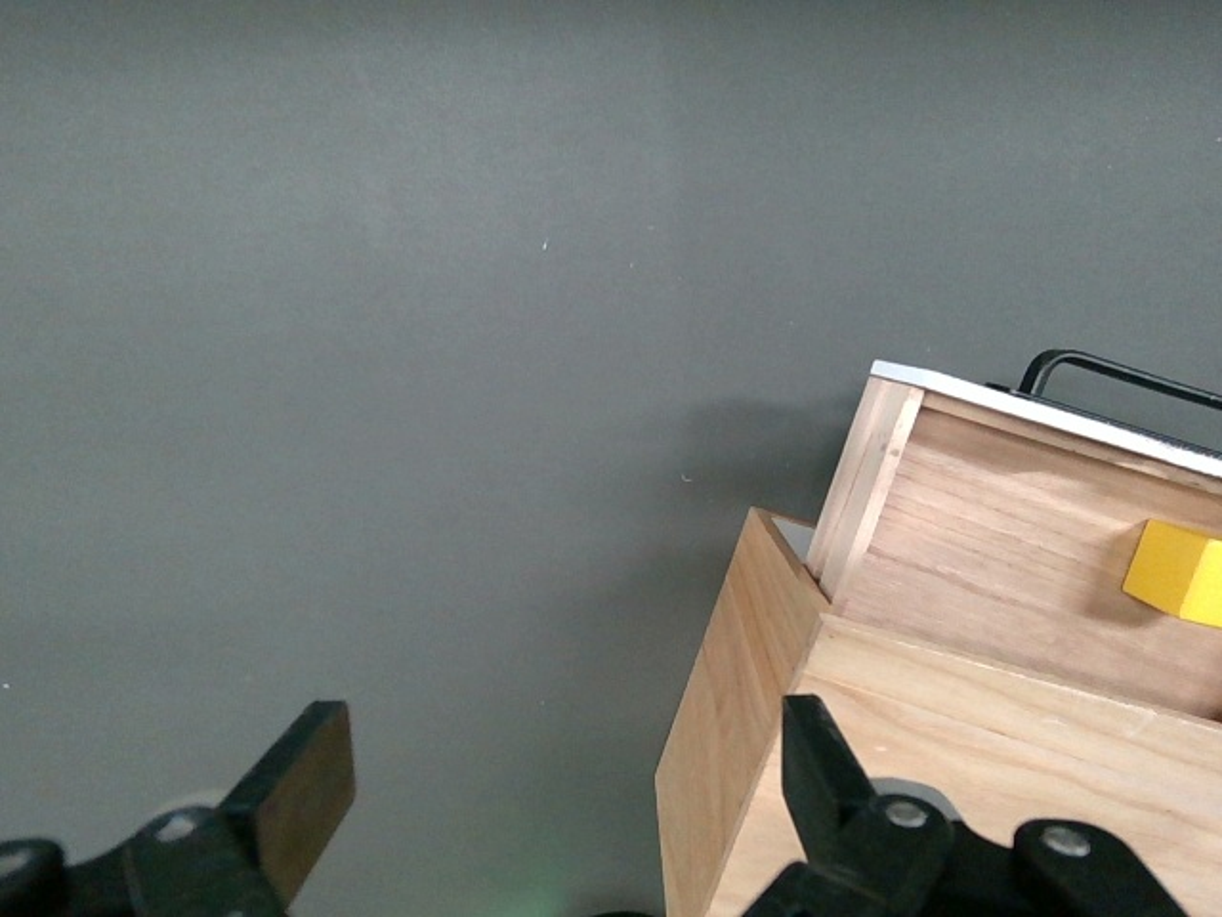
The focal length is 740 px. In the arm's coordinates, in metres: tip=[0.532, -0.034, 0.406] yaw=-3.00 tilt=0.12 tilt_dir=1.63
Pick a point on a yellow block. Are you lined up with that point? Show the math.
Yellow block: at (1173, 577)
Going straight down, the gripper lands at: (608, 435)
Error right in the picture ≈ 0.325 m
Error up in the picture ≈ -0.061 m
Picture right, in the arm's axes = (cos(yaw), sin(yaw)) = (cos(-3.00), sin(-3.00)) = (-0.990, -0.141)
Picture up, in the arm's axes = (-sin(yaw), cos(yaw)) = (0.141, -0.990)
Move = error right × picture right + error up × picture up = 0.325 × (-0.990, -0.141) + (-0.061) × (0.141, -0.990) = (-0.330, 0.015) m
Target = tip + move = (0.532, -0.034) + (-0.330, 0.015) = (0.202, -0.019) m
Distance to move = √((-0.330)² + 0.015²) = 0.330 m
Lined up (within 0.02 m)? 0.330 ≥ 0.02, so no
